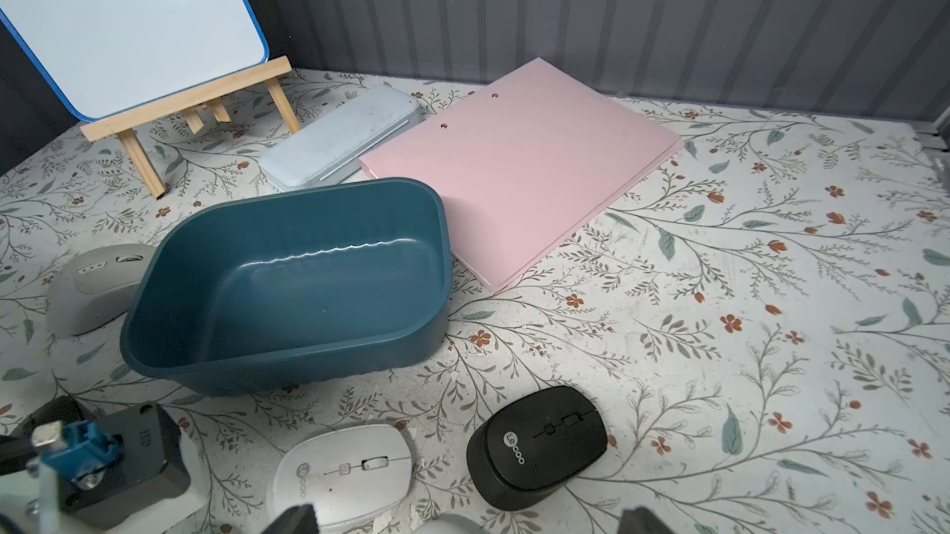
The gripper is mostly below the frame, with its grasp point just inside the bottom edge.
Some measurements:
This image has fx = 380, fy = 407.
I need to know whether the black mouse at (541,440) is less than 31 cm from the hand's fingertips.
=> Yes.
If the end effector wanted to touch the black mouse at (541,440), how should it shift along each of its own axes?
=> Right 4.5 cm, down 9.5 cm, forward 12.5 cm.
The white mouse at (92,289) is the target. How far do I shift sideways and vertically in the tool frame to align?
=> Left 34.5 cm, down 5.1 cm.
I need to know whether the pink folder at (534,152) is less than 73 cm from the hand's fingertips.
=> Yes.
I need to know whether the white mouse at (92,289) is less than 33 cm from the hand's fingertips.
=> No.
